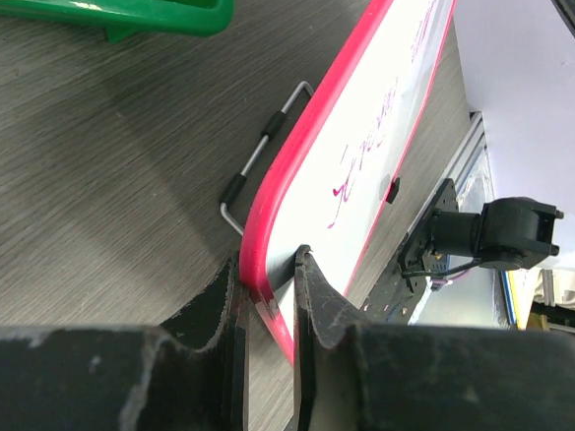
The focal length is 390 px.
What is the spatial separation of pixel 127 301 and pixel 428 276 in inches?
16.59

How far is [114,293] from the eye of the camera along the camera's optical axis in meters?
0.23

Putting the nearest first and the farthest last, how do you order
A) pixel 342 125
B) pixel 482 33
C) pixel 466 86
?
1. pixel 342 125
2. pixel 482 33
3. pixel 466 86

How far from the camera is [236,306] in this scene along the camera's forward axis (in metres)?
0.09

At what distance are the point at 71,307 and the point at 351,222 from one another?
0.541 feet

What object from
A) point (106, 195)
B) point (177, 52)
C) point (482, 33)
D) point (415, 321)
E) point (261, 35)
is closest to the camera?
point (106, 195)

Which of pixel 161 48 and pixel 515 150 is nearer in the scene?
pixel 161 48

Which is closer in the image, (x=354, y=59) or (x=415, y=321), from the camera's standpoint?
(x=354, y=59)

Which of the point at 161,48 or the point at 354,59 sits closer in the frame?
the point at 354,59

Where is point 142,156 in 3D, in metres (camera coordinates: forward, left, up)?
(0.237, 0.090, 0.036)

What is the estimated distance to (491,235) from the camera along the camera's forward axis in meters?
0.48

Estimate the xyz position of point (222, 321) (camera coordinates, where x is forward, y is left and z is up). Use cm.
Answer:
(8.0, 1.4, -2.2)

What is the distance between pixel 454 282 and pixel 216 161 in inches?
21.19

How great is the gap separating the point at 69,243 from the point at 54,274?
0.69 inches

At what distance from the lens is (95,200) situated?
0.22m

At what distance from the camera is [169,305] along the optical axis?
257 millimetres

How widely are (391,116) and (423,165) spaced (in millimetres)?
347

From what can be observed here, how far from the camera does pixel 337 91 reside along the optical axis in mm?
123

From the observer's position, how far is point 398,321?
0.51m

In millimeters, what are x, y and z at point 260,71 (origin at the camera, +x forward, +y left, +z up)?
(305, 22, 115)

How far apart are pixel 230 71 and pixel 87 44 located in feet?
0.34

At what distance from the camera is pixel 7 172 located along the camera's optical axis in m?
0.18

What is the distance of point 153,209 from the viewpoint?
0.24 m
